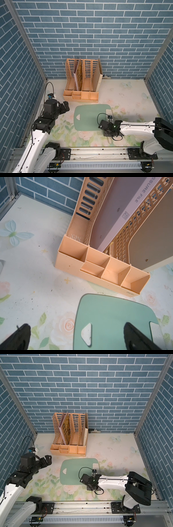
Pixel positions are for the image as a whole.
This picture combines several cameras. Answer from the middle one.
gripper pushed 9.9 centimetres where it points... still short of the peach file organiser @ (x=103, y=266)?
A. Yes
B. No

A

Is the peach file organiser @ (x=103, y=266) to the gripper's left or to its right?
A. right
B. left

A

